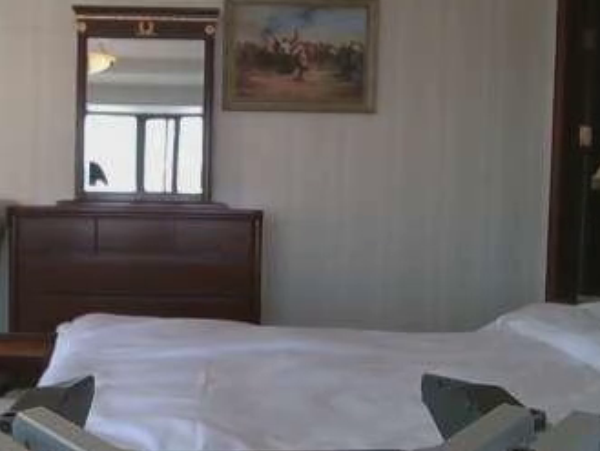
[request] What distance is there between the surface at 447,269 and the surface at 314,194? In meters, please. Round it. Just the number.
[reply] 0.8
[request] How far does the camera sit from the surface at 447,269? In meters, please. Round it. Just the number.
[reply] 3.9
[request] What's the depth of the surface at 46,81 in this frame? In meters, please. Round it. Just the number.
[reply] 3.6
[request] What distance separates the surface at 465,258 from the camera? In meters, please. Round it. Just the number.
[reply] 3.9
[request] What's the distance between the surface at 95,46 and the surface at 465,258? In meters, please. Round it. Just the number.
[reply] 2.2
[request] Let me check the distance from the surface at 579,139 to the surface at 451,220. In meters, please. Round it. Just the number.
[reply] 0.7
